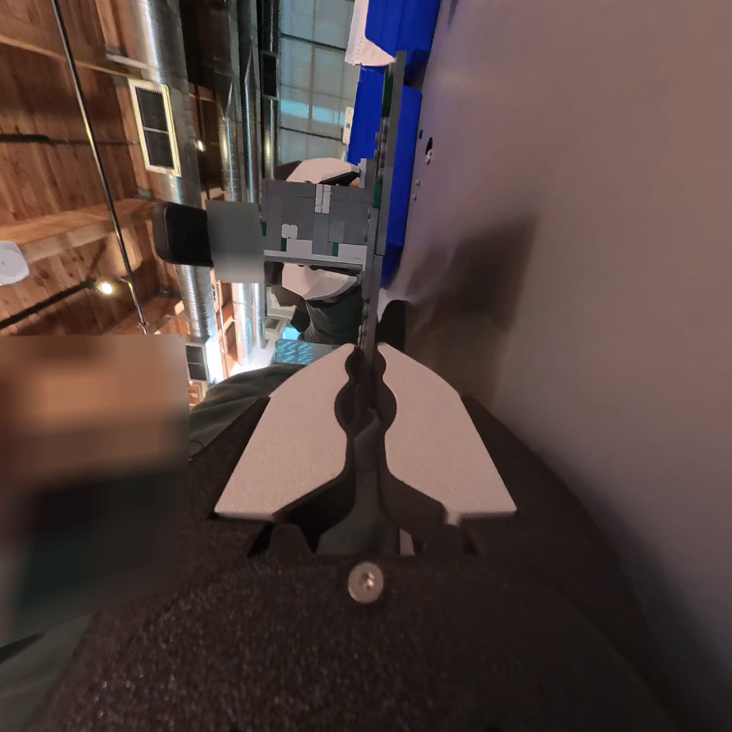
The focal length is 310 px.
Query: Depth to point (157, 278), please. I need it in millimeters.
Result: 4227 millimeters
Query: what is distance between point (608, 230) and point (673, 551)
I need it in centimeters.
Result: 9.0 centimeters
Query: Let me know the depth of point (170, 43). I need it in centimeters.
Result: 268.7 centimeters
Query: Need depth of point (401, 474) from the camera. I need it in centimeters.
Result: 7.1 centimeters
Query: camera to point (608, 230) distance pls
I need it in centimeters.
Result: 9.8 centimeters
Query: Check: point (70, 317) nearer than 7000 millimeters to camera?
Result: yes
